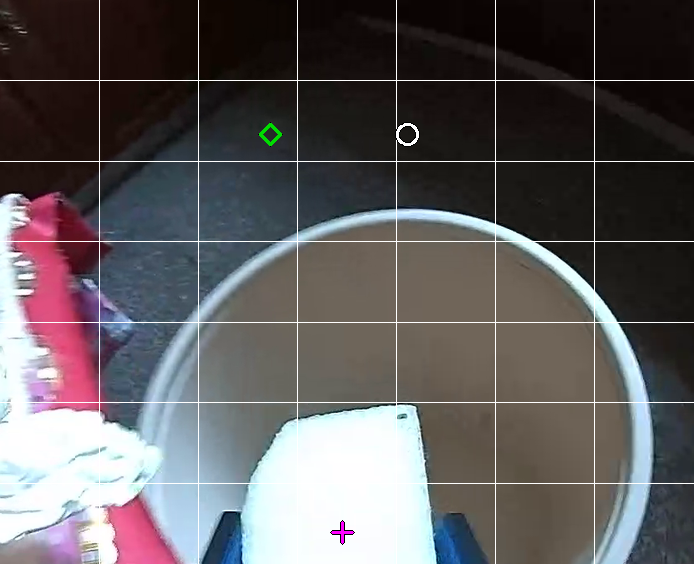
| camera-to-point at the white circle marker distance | 43.6 inches |
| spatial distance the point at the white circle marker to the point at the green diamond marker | 14.2 inches |
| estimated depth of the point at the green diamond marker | 49.7 inches |
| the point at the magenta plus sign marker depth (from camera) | 4.0 inches |
